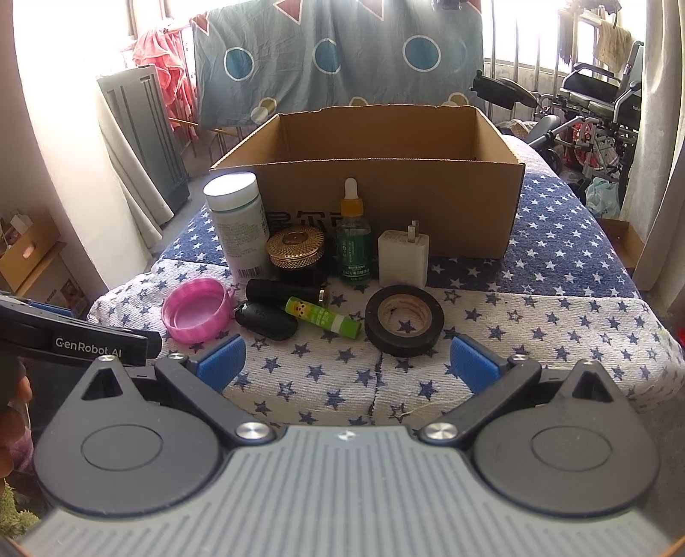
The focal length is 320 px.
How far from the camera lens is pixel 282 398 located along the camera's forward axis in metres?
0.240

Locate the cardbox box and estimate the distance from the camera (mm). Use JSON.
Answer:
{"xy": [385, 170], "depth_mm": 277}

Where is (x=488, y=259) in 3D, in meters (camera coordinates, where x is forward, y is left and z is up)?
(0.331, -0.157, 0.006)

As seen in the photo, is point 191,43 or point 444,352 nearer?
point 444,352

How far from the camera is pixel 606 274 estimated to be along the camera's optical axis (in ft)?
0.943

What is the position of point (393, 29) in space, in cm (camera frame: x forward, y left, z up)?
(143.2, -26.1, 132.8)

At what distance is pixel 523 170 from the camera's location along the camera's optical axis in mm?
253

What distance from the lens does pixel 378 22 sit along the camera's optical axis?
4.643 ft

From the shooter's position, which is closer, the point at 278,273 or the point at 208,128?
the point at 278,273

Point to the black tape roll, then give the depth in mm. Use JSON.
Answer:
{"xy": [405, 318], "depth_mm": 281}

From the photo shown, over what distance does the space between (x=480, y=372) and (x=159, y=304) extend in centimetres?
36.0

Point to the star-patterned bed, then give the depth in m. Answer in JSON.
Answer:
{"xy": [535, 317], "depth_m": 0.263}

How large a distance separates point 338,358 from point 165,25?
98.31 inches

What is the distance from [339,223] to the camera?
0.969 feet

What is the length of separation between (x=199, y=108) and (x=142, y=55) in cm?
63.9

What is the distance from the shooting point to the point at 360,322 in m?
0.272

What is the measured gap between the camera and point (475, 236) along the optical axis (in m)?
0.309

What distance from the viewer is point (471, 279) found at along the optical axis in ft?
1.023

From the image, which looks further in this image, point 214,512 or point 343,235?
point 343,235

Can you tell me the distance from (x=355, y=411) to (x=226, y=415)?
0.187 metres
